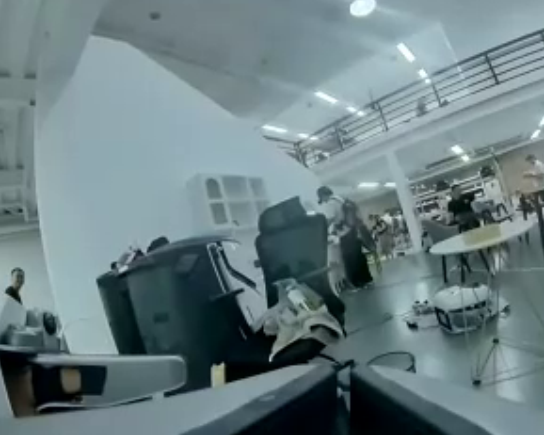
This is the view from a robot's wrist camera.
**Question:** Tell me the distance from the viewpoint to the spot at 281,31.
**Answer:** 5.21 m

**Question:** In terms of distance to the camera, which is greater: the spot at 217,0 or the spot at 373,319?
**Answer:** the spot at 217,0

**Question:** Please give distance of the spot at 373,319 from the spot at 189,96.
**Answer:** 3.34 m

**Question:** Would the spot at 106,106 be farther from the viewpoint than the spot at 189,96? Yes or no?
**Answer:** no

**Question:** What's the depth to the spot at 153,300?
**Answer:** 1.52 m

**Question:** the camera and the spot at 369,322 less than 4 m apart? Yes or no?
**Answer:** yes

